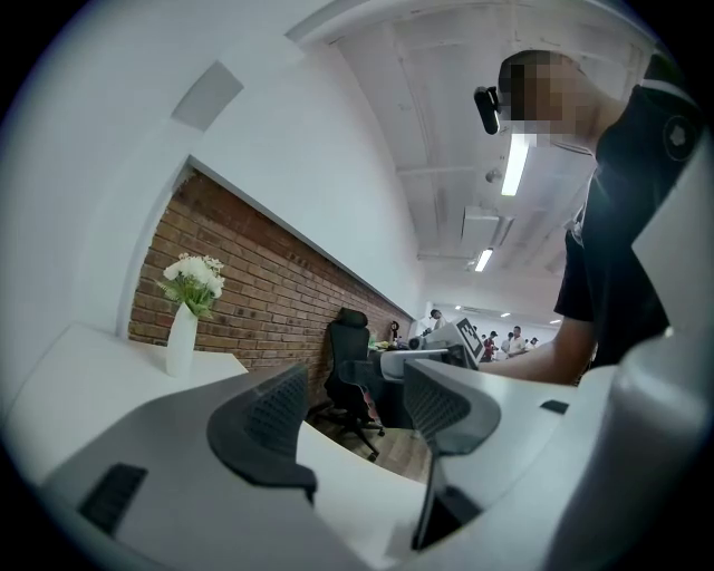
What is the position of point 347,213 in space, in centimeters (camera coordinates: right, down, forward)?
(-8.0, -53.8, 122.2)

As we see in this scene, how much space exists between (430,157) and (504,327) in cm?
503.2

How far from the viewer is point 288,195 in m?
0.760

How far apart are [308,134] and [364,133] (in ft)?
2.573

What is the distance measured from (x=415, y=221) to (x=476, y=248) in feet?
4.080

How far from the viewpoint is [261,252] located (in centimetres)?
81.8

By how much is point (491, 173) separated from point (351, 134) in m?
1.576

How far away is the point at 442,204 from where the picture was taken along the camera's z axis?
262.0 cm

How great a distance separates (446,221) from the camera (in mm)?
2989

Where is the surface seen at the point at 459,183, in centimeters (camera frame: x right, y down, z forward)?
(152.0, -152.2, 209.4)

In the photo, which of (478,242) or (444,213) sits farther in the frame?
(444,213)

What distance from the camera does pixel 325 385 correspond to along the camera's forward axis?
3.987 feet

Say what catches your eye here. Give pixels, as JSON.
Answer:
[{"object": "vase", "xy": [181, 335]}]

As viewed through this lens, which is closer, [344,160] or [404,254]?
[344,160]

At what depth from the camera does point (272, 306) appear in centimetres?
92.0

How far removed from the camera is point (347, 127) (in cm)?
103.2

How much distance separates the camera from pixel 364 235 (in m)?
1.490
